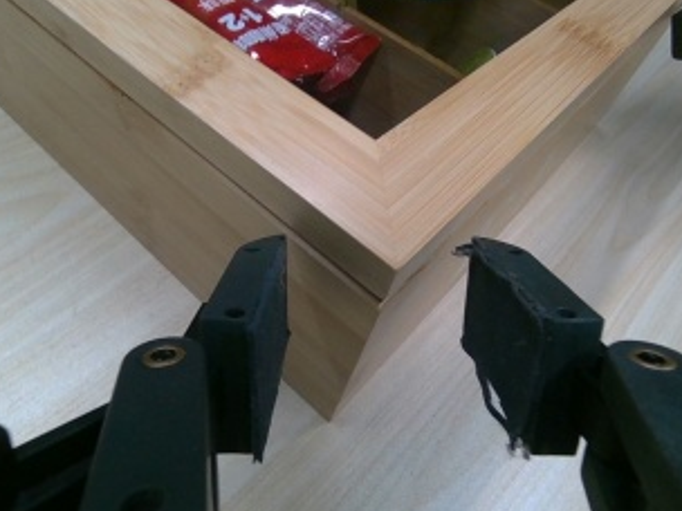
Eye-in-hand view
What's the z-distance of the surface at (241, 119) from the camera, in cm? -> It's roughly 10.3 centimetres from the lens.
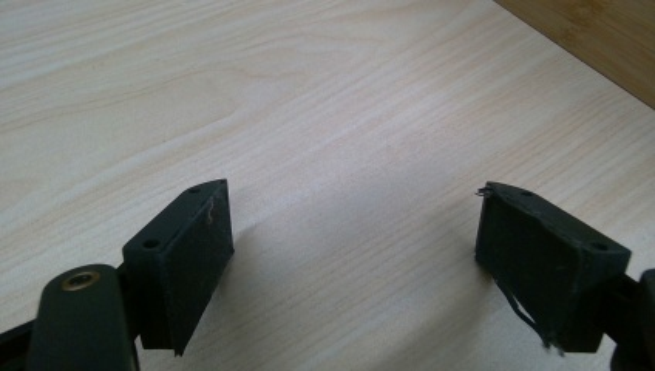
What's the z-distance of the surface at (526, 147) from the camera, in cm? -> It's roughly 12.1 centimetres from the lens.
